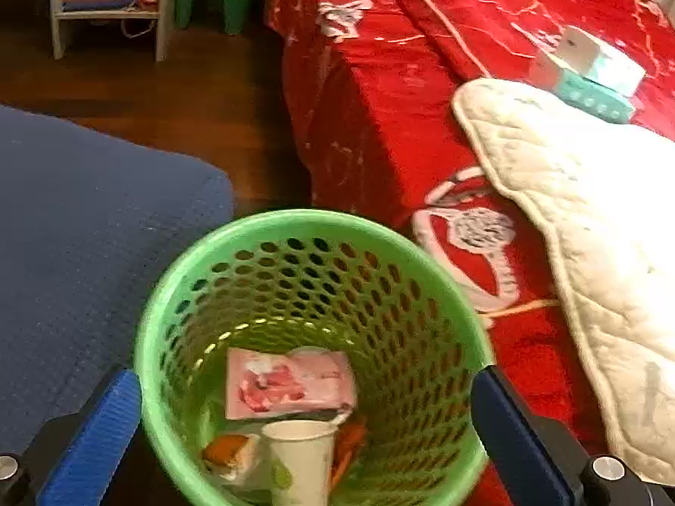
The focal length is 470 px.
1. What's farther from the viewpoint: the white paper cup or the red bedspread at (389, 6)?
red bedspread
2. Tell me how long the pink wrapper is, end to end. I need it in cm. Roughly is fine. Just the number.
13
